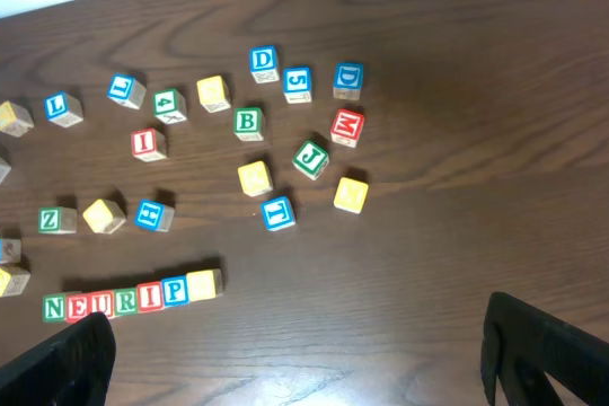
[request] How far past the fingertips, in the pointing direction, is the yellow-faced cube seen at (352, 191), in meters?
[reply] About 0.289 meters.
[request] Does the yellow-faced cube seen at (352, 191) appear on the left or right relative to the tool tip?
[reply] Right.
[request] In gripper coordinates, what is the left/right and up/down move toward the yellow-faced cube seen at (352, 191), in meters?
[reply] Right 0.067 meters / down 0.081 meters.
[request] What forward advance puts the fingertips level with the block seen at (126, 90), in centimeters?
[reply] About 39.3 centimeters.
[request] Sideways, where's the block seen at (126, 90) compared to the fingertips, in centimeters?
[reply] Left 20.1 centimeters.
